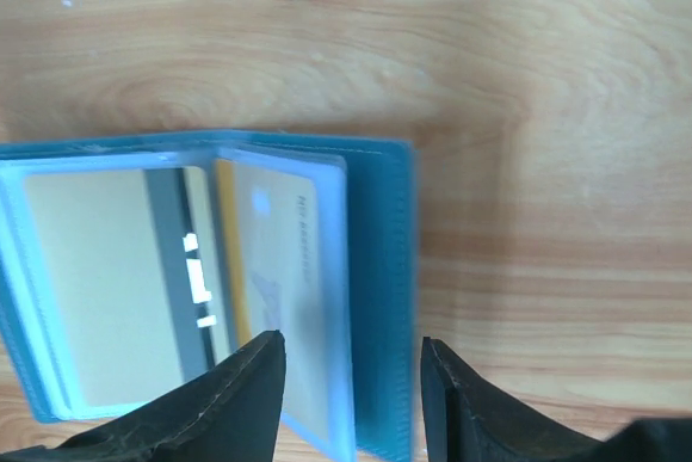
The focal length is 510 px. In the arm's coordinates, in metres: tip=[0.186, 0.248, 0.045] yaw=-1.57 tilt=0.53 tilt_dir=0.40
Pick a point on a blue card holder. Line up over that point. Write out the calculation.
Blue card holder: pixel (391, 205)
Spot straight below the gripper: (350, 345)
Error right in the image ~ 0.010 m
Error up in the image ~ 0.039 m
Image right, in the arm's axes = (cos(yaw), sin(yaw)) = (cos(-1.57), sin(-1.57)) = (0.001, -1.000)
Image up, in the arm's axes = (-sin(yaw), cos(yaw)) = (1.000, 0.001)
Move = error right * image right + error up * image up = 0.010 * (0.001, -1.000) + 0.039 * (1.000, 0.001) = (0.039, -0.010) m
New position = tip + move = (0.186, 0.248) + (0.039, -0.010) = (0.225, 0.238) m
Length of the move = sqrt(0.039**2 + (-0.010)**2) = 0.040 m
Lined up before the move (within 0.02 m)? 0.040 >= 0.02, so no
